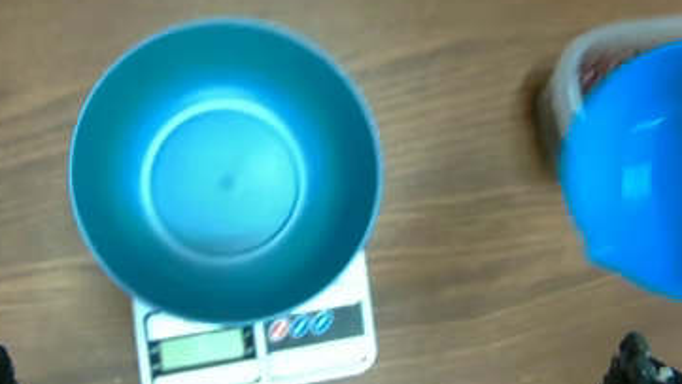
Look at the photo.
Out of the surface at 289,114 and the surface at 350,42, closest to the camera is the surface at 289,114.
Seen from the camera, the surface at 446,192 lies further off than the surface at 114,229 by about 123 millimetres.
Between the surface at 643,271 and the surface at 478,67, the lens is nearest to the surface at 643,271.
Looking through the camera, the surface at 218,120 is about 392 millimetres away.
